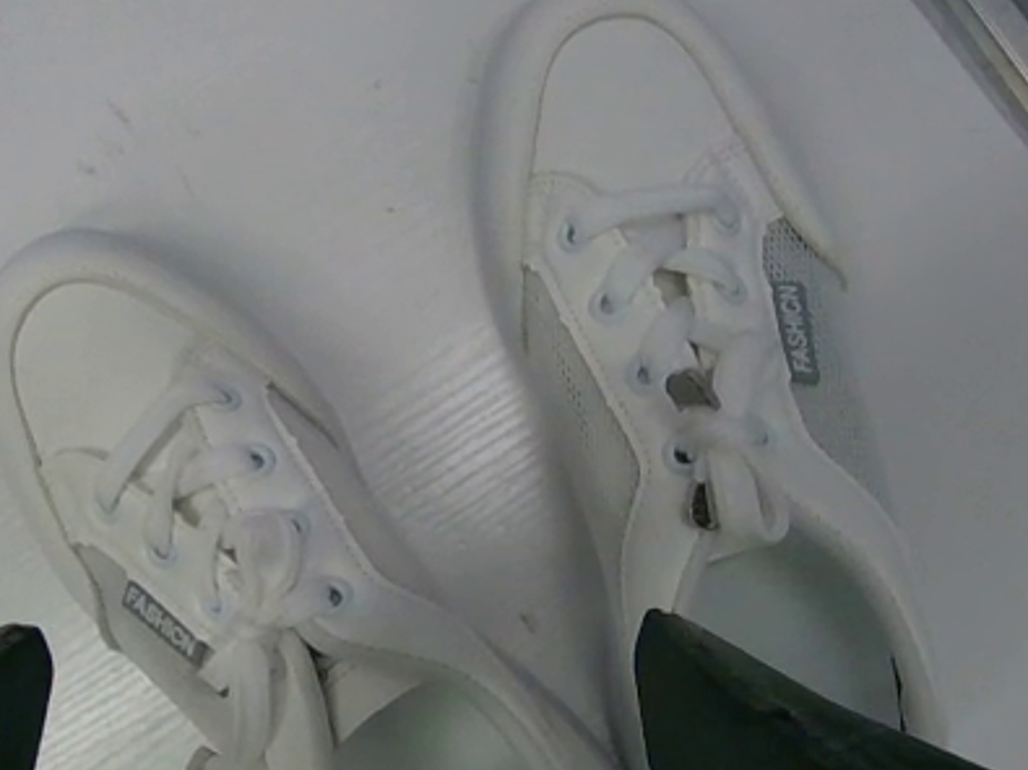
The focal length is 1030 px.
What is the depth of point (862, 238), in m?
0.295
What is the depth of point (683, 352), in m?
0.229
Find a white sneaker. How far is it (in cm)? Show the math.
Position in the image: (193, 495)
Edge pixels: (194, 719), (406, 551)
Apparent size = √((406 - 194)² + (719 - 551)²) = 270 px
Physical size ≈ 6.7 cm
Distance from the camera = focal length · physical size / apparent size = 1030 · 6.7 / 270 = 25.6 cm
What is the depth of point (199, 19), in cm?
31.3
